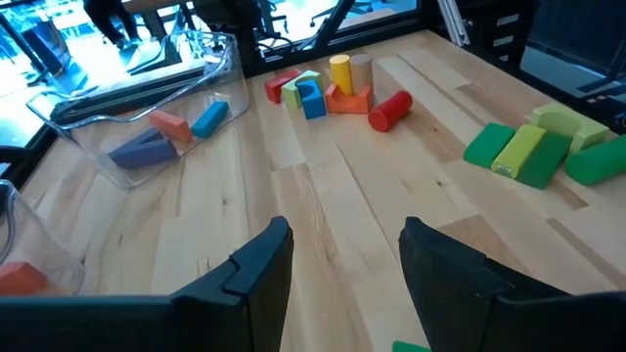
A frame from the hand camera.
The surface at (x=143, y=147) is 3 cm above the tabletop.
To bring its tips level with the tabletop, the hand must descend 15 cm.
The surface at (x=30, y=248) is 3 cm above the tabletop.
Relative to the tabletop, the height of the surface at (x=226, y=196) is 0 cm.
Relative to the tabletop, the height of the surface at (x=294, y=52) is 2 cm.
